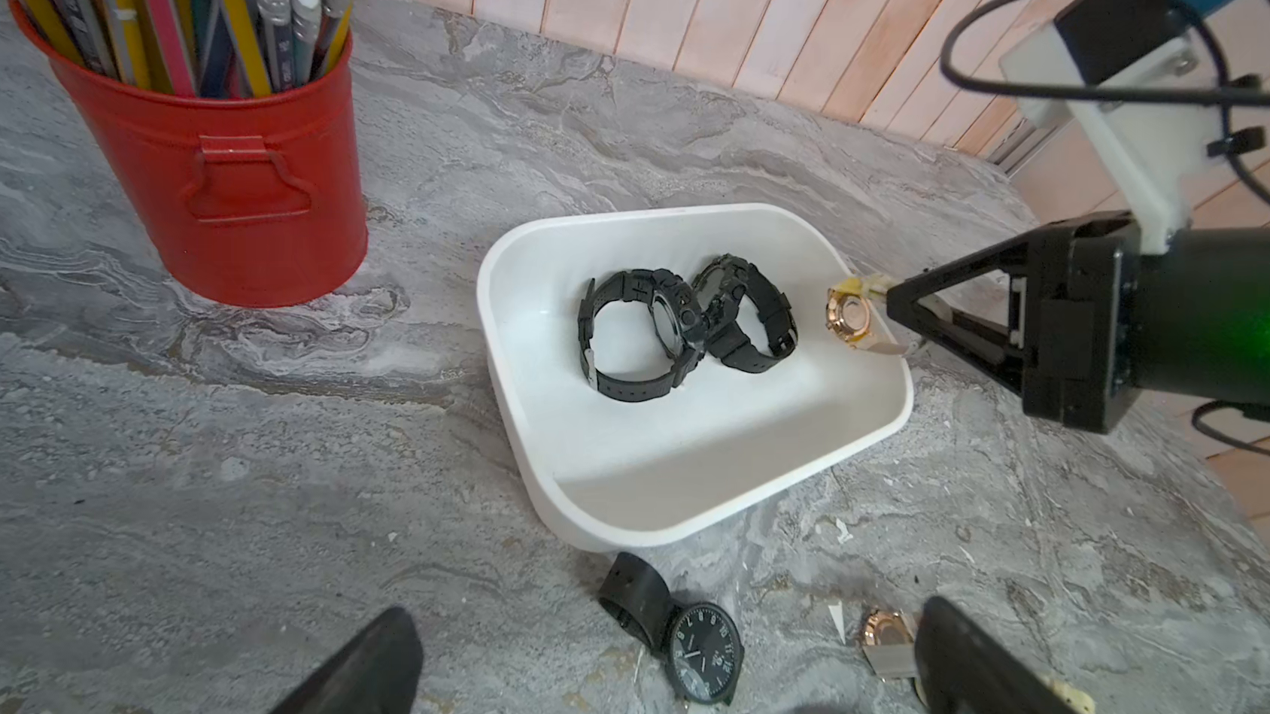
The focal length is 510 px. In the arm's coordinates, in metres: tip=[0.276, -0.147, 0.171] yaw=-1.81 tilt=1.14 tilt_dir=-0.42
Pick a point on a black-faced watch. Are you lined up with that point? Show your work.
Black-faced watch: pixel (701, 648)
Going straight down, the gripper lands at: (530, 689)
Gap right in the picture: about 0.076 m
Gap up in the picture: about 0.017 m
Picture right, in the arm's axes = (cos(yaw), sin(yaw)) = (cos(-1.81), sin(-1.81)) = (-0.237, -0.972)
Picture up, in the arm's axes = (-sin(yaw), cos(yaw)) = (0.972, -0.237)
Move = gap right * picture right + gap up * picture up = 0.076 * (-0.237, -0.972) + 0.017 * (0.972, -0.237) = (-0.001, -0.078) m
Goal = tip + move = (0.276, -0.147) + (-0.001, -0.078) = (0.275, -0.225) m
Distance to move = sqrt((-0.001)^2 + (-0.078)^2) = 0.078 m
Lined up (within 0.02 m)? 0.078 >= 0.02, so no
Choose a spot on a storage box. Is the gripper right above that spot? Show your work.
Storage box: pixel (660, 455)
Going straight down, the gripper lands at: (530, 689)
Gap right in the picture: about 0.056 m
Gap up in the picture: about 0.105 m
Picture right, in the arm's axes = (cos(yaw), sin(yaw)) = (cos(-1.81), sin(-1.81)) = (-0.237, -0.972)
Picture up, in the arm's axes = (-sin(yaw), cos(yaw)) = (0.972, -0.237)
Move = gap right * picture right + gap up * picture up = 0.056 * (-0.237, -0.972) + 0.105 * (0.972, -0.237) = (0.089, -0.079) m
Goal = tip + move = (0.276, -0.147) + (0.089, -0.079) = (0.365, -0.226) m
Distance to move = sqrt(0.089^2 + (-0.079)^2) = 0.119 m
Lined up (within 0.02 m)? 0.119 >= 0.02, so no
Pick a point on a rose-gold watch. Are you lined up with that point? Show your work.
Rose-gold watch: pixel (851, 320)
Going straight down, the gripper lands at: (530, 689)
Gap right in the picture: about 0.143 m
Gap up in the picture: about 0.165 m
Picture right, in the arm's axes = (cos(yaw), sin(yaw)) = (cos(-1.81), sin(-1.81)) = (-0.237, -0.972)
Picture up, in the arm's axes = (-sin(yaw), cos(yaw)) = (0.972, -0.237)
Move = gap right * picture right + gap up * picture up = 0.143 * (-0.237, -0.972) + 0.165 * (0.972, -0.237) = (0.126, -0.178) m
Goal = tip + move = (0.276, -0.147) + (0.126, -0.178) = (0.402, -0.325) m
Distance to move = sqrt(0.126^2 + (-0.178)^2) = 0.218 m
Lined up (within 0.02 m)? 0.218 >= 0.02, so no
